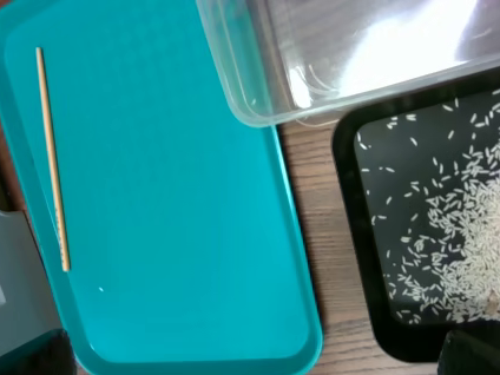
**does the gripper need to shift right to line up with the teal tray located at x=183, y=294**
No

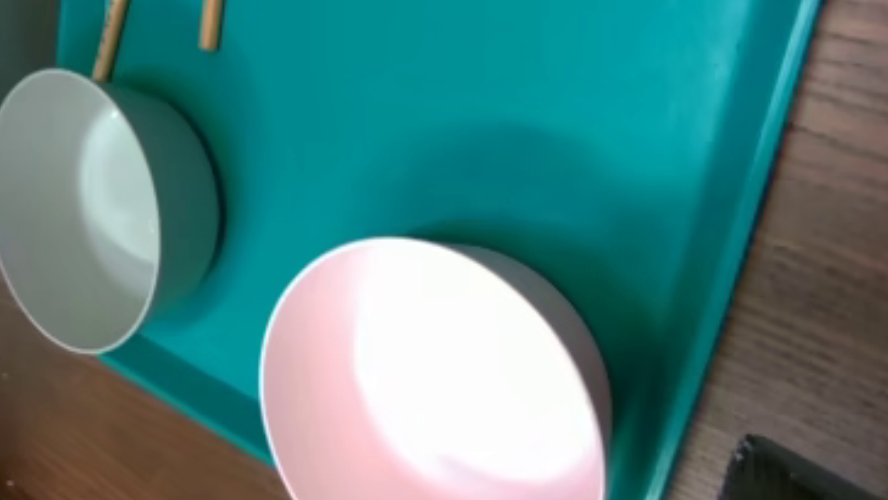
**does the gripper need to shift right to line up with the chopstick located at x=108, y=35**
No

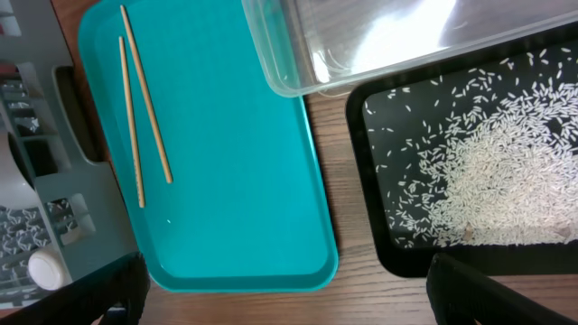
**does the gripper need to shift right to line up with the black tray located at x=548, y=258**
Yes

